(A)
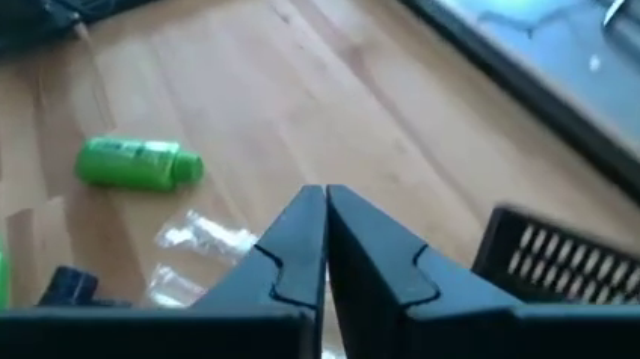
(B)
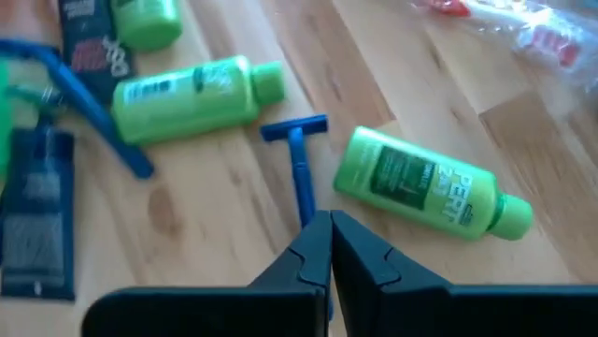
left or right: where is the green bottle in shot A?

Left

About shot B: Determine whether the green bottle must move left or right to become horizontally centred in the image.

Left

